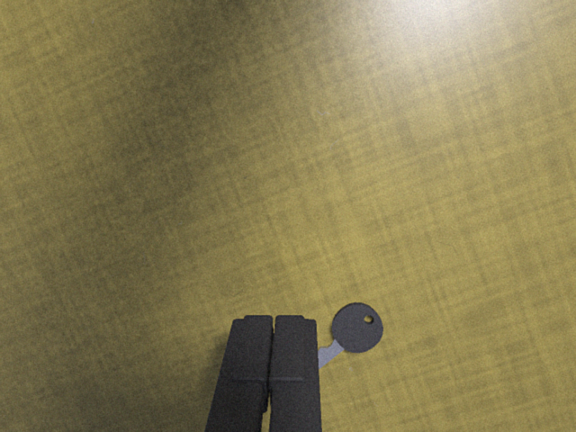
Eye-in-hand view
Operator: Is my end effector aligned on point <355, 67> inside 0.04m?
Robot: Nope
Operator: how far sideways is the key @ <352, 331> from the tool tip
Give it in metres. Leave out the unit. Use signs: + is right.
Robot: 0.030
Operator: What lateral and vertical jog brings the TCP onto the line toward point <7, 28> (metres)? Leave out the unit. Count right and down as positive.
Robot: -0.111, -0.094
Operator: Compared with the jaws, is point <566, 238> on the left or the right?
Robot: right
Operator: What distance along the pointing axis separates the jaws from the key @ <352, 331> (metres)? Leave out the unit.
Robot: 0.026
